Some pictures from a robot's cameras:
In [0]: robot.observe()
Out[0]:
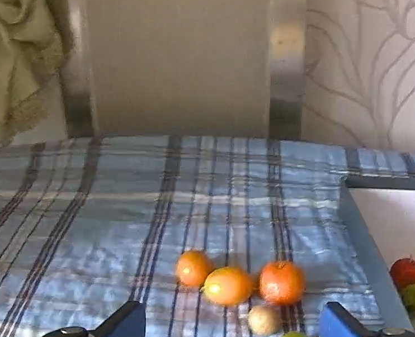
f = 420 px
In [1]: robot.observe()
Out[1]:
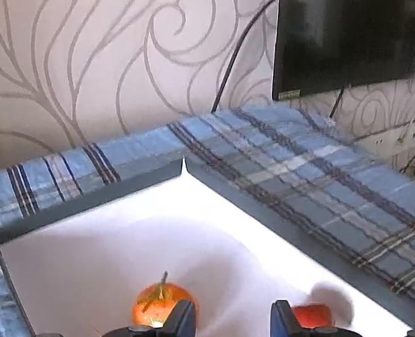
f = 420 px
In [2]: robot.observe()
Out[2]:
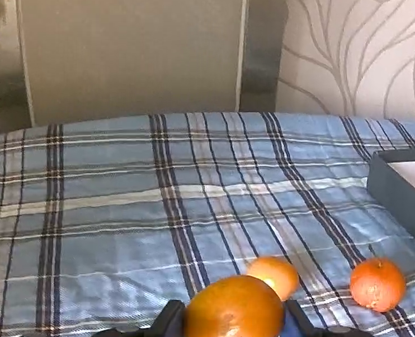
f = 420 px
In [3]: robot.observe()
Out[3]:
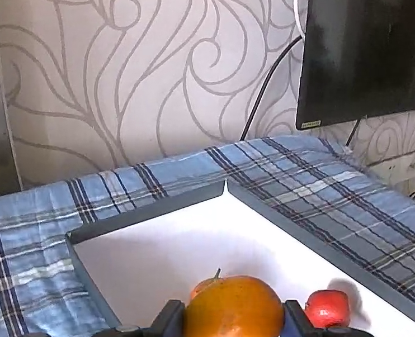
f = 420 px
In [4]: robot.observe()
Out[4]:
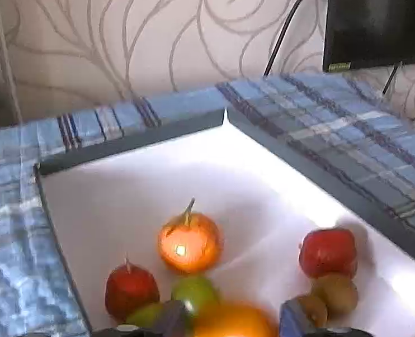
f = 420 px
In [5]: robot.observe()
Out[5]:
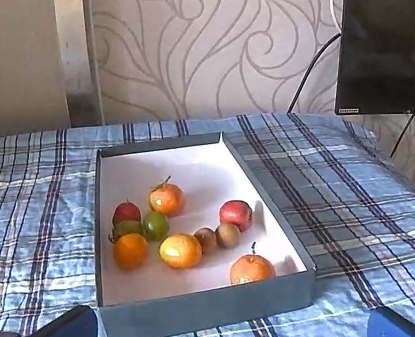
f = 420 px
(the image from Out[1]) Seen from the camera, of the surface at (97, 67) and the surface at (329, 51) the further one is the surface at (329, 51).
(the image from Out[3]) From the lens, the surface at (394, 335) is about 27.2 cm away.
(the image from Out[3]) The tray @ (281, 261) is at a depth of 36.3 cm.
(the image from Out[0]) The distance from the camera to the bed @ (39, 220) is 44.4 cm.
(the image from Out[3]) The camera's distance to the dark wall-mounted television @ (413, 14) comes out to 71.6 cm.
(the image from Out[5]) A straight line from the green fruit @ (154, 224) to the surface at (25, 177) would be 26.5 cm long.
